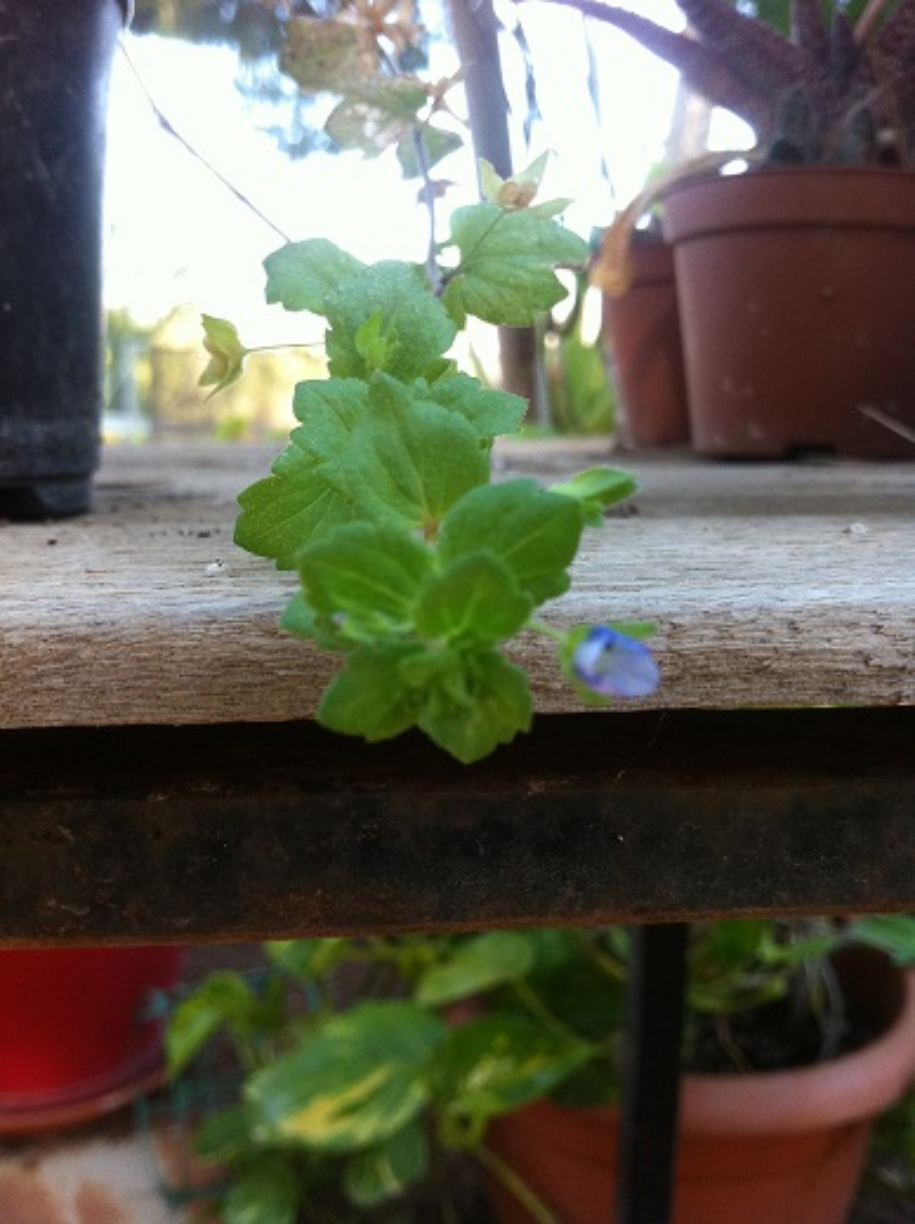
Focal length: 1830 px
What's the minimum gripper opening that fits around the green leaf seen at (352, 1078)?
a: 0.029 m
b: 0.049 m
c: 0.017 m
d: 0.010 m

b

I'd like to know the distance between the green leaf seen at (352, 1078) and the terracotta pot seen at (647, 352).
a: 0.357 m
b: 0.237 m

a

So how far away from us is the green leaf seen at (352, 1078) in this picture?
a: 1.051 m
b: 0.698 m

b

